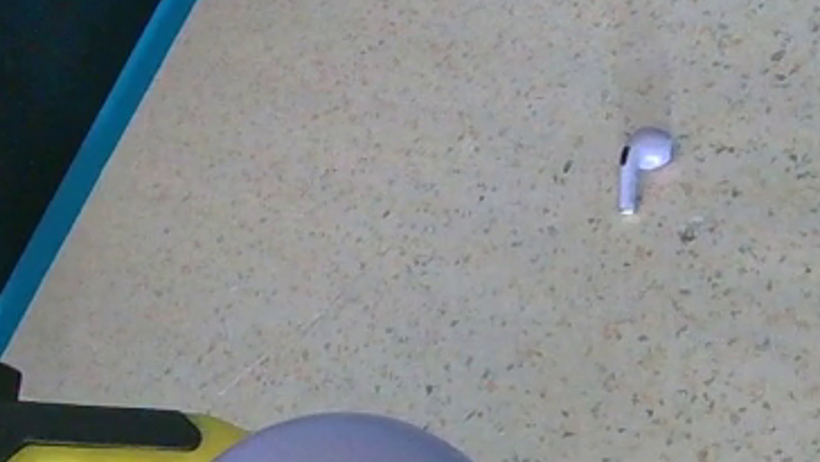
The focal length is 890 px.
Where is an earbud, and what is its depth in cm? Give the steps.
Position in the image: (649, 147)
Opposite edges: (620, 191), (663, 131)
Apparent size = sqrt((663 - 620)**2 + (191 - 131)**2) = 74 px
Physical size ~ 2.7 cm
Distance from the camera = focal length * physical size / apparent size = 890 * 2.7 / 74 = 32.5 cm
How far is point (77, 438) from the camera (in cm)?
12.8
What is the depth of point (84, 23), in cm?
70.4
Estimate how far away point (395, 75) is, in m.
0.458
